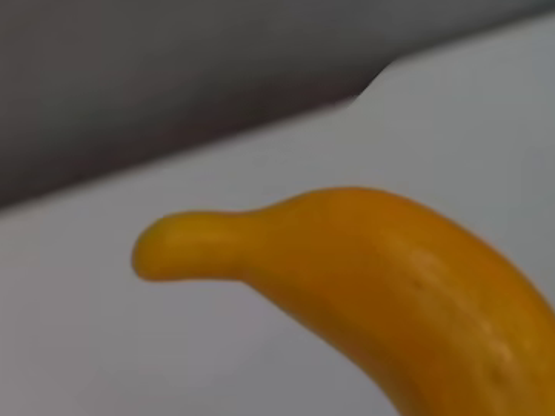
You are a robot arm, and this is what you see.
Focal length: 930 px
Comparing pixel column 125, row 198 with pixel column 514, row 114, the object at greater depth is pixel column 514, row 114.
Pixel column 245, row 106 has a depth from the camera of 57.4cm.
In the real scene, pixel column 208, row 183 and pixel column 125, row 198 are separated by 4.7cm, point to point.
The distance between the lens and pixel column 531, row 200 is 53.6cm.
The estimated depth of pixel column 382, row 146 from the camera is 56.7cm.
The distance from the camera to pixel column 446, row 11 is 60.2cm.
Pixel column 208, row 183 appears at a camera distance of 52.8cm.
